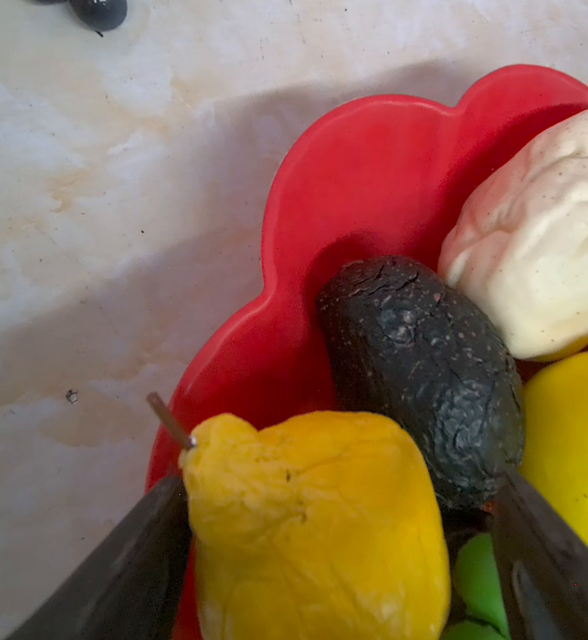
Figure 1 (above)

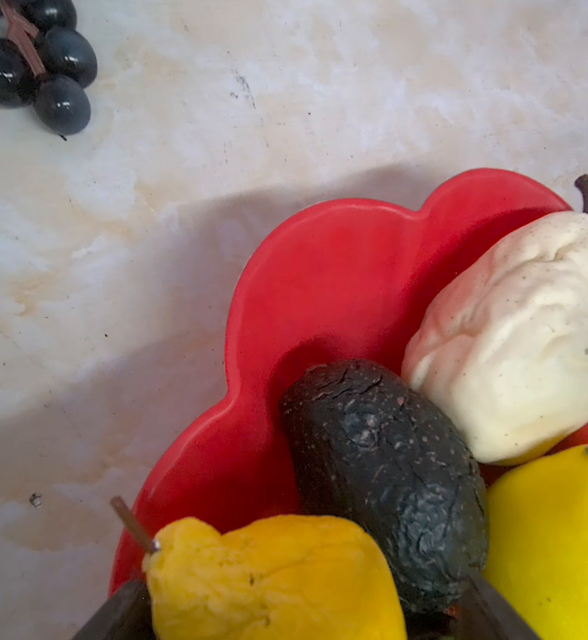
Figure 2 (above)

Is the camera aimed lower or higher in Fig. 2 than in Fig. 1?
higher
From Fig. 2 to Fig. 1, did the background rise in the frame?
yes
